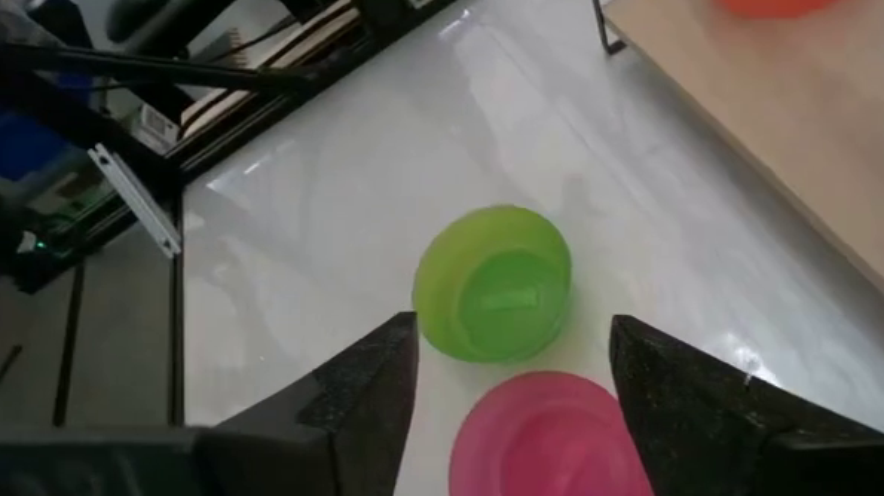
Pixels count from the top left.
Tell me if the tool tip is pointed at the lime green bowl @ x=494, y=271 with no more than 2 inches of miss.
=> no
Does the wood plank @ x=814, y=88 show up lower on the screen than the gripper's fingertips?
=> no
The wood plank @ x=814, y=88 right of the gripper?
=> yes
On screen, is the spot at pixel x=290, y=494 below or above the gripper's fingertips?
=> below
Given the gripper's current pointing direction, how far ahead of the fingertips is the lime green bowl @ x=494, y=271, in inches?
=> 10.4 inches
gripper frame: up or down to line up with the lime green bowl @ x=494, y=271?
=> down
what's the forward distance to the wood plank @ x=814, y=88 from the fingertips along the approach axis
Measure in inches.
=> 8.9 inches
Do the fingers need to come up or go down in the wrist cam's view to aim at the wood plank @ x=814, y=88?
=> up
